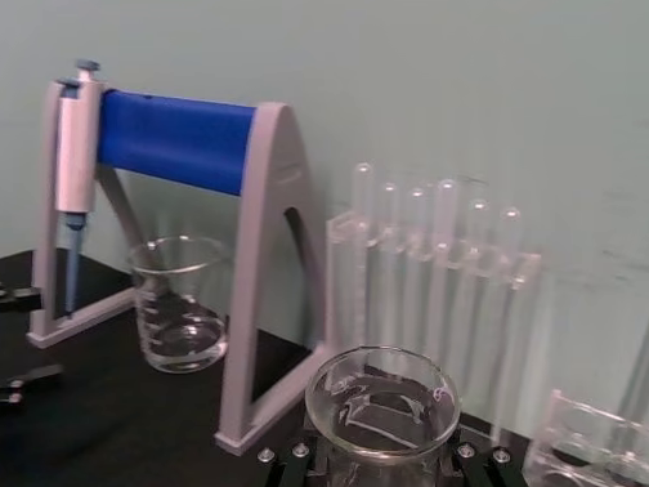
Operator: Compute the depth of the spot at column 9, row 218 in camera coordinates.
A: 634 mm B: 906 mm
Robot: B
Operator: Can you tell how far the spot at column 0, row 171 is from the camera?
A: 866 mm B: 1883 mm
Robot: A
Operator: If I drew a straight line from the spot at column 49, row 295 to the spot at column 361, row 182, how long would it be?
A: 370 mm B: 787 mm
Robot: A
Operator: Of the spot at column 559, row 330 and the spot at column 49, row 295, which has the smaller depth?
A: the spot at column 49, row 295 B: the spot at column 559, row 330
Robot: B
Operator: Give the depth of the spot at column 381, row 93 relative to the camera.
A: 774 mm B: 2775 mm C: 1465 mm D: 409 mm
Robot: D
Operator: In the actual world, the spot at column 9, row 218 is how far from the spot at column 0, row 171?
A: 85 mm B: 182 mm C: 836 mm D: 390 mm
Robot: A
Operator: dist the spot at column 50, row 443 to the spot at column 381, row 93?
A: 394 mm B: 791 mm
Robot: A
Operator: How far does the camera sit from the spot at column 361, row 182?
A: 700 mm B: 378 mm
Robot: B
